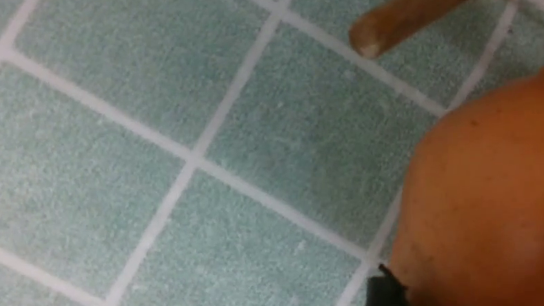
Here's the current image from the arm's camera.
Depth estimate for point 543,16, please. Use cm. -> 16.0
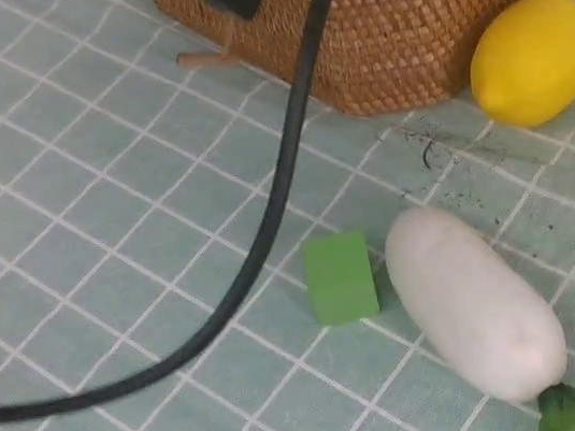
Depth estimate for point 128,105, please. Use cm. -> 67.3
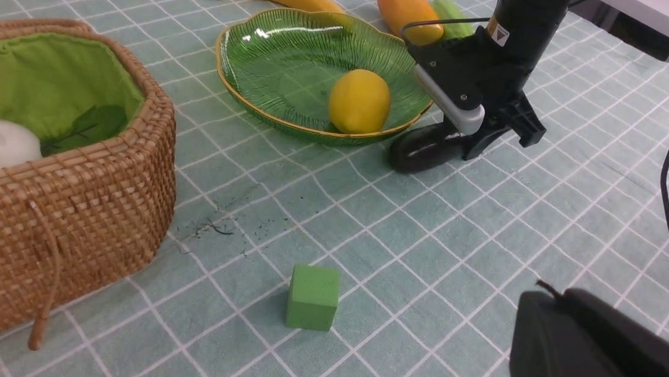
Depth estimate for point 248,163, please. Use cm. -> 56.6
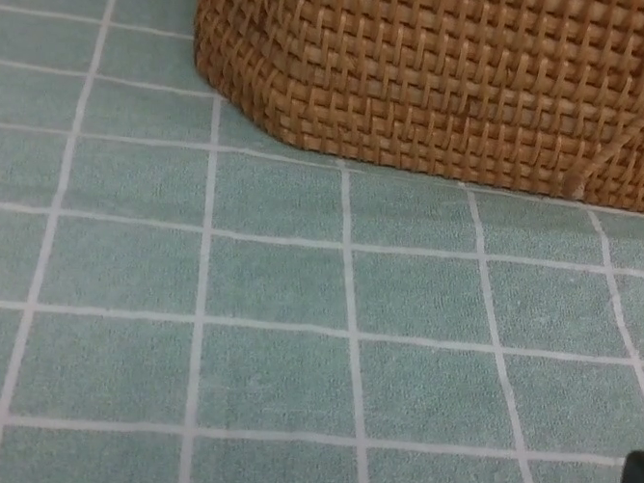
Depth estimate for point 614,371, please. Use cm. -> 30.1
